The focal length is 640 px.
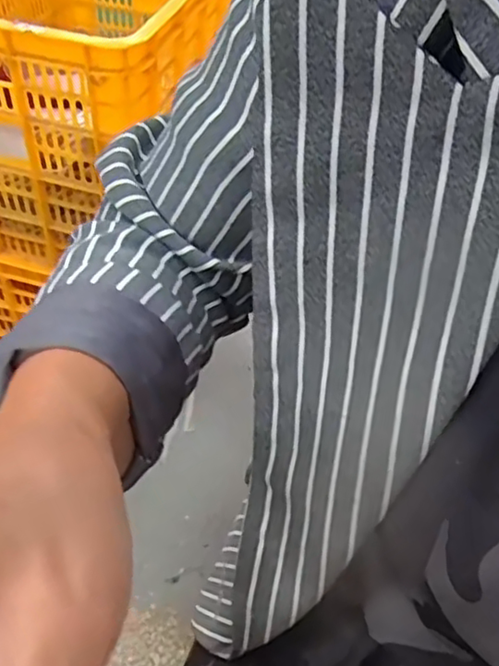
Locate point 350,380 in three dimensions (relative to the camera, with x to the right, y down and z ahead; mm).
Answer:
(36, 17, 224)

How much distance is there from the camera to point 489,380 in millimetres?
195

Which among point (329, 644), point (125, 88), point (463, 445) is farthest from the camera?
point (125, 88)

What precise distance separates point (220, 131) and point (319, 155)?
2.75 inches

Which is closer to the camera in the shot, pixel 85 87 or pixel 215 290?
pixel 215 290

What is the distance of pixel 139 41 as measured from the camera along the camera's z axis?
2.432 ft

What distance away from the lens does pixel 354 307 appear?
0.699ft

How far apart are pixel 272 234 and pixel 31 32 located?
25.58 inches

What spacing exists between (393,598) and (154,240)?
0.199 m

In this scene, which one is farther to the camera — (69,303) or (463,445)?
(69,303)

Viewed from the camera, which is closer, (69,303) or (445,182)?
(445,182)

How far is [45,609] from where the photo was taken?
10.6 centimetres

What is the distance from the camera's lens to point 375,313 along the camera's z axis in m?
0.209

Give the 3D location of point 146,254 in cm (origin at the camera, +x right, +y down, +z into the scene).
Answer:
(-4.5, -3.4, 28.0)

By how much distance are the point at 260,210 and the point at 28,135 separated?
2.407 feet

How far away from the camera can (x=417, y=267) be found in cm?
19.5

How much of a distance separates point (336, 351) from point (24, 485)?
0.127m

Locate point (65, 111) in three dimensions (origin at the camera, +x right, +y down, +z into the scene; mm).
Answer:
(-240, -286, 834)

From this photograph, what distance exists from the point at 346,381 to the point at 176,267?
0.349 ft

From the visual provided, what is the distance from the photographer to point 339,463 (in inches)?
9.33

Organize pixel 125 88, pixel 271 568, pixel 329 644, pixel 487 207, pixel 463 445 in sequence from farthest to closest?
1. pixel 125 88
2. pixel 329 644
3. pixel 271 568
4. pixel 463 445
5. pixel 487 207

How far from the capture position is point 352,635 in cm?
31.1

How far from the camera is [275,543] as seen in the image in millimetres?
277
